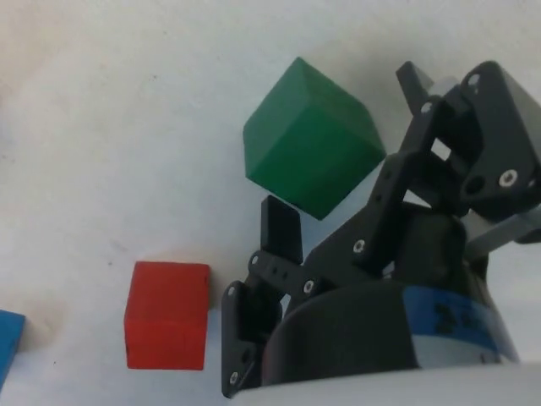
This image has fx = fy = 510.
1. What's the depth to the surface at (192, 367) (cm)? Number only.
33
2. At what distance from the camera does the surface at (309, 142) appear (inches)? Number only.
9
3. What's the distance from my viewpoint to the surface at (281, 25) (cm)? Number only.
25
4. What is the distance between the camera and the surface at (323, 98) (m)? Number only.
0.23
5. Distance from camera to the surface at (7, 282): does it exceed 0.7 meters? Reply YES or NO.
NO
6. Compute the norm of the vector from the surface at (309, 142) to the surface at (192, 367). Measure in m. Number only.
0.18
